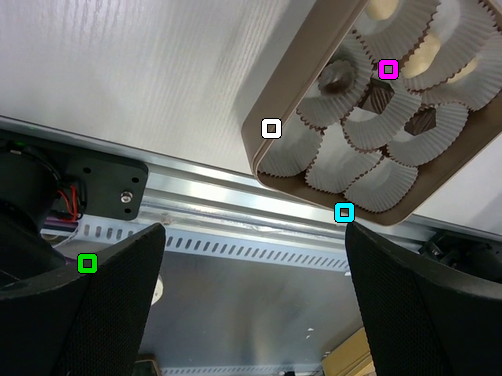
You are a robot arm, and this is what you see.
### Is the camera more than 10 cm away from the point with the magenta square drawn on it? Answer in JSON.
{"answer": true}

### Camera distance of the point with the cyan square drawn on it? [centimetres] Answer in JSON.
{"answer_cm": 28.9}

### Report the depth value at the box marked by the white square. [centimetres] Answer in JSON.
{"answer_cm": 22.5}

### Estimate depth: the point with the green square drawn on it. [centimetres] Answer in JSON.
{"answer_cm": 9.5}

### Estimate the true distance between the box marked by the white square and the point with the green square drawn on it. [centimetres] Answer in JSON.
{"answer_cm": 16.0}

